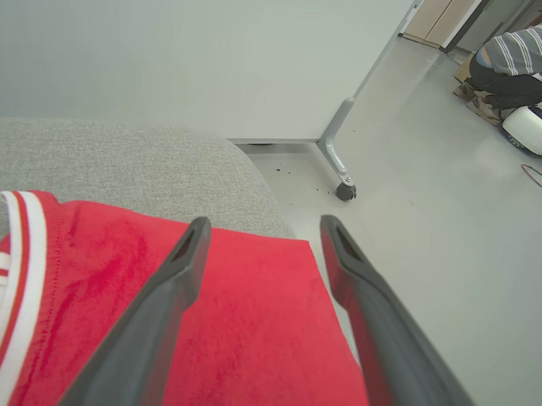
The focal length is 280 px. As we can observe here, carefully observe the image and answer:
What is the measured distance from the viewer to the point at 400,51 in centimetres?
263.0

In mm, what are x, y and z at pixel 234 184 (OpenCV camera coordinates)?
(-36, -19, 276)

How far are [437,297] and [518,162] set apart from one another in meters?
1.60

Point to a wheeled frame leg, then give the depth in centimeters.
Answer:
(339,169), 91.7 centimeters

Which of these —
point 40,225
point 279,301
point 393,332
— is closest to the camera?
point 393,332

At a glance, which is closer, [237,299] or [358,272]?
[358,272]

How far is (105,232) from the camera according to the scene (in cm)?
15.1

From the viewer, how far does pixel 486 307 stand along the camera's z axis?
0.85 metres

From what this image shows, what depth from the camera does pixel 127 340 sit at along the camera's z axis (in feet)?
0.20

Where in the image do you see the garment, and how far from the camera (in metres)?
(244, 322), 0.153 metres

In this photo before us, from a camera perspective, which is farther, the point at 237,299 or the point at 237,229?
the point at 237,229

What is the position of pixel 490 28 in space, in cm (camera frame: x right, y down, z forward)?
(239.7, -190.5, 302.8)

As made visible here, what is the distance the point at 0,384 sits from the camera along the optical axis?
0.322 ft

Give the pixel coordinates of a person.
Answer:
(530, 57)

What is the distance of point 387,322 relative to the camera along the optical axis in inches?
2.67

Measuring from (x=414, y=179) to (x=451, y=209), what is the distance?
7.22 inches

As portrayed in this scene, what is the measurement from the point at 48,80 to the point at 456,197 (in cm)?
141.8

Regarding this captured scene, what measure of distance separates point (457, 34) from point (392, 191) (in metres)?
3.19

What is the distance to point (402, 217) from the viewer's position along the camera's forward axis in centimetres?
98.0

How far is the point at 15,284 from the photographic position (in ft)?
0.38
